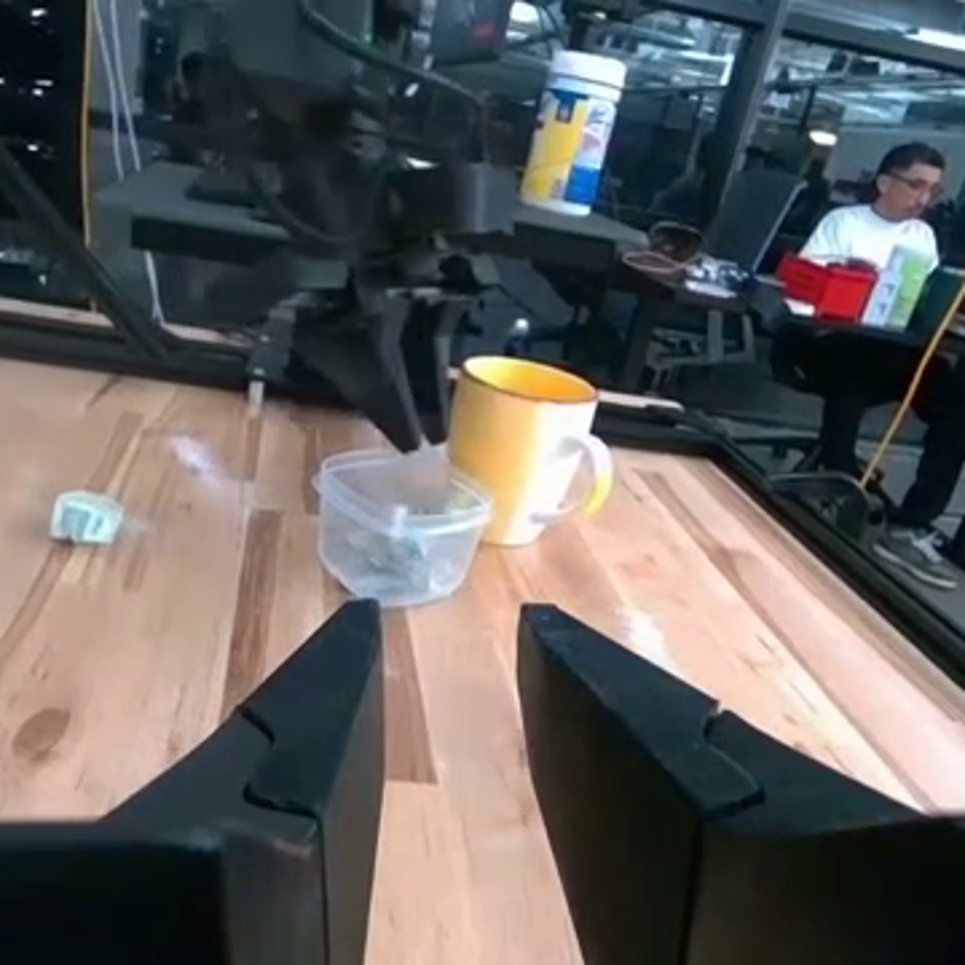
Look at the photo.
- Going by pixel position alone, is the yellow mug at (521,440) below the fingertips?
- No.
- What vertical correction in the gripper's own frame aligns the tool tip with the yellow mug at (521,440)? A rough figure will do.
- You'd move 10 centimetres down.
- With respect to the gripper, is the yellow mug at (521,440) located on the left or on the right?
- Pretty sure it's right.
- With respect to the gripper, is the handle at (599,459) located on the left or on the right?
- Pretty sure it's right.
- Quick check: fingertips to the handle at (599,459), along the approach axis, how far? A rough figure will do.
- 39 centimetres from the fingertips.
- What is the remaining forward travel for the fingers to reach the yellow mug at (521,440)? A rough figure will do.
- Roughly 39 centimetres.
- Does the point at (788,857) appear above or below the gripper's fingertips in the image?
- In the image, the point at (788,857) is below the gripper's fingertips.
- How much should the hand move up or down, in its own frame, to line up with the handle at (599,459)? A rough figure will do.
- Shift 11 centimetres down.
